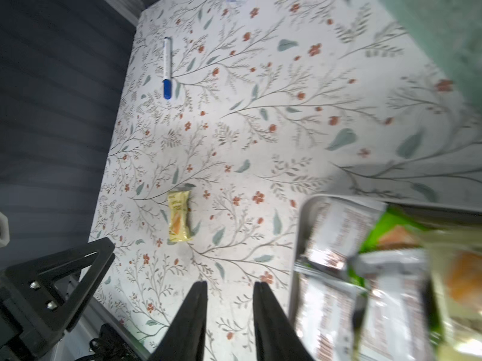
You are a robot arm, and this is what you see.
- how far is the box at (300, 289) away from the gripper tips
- 12.6 cm
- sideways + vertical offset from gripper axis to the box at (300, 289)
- right: 6.4 cm, then down: 8.7 cm
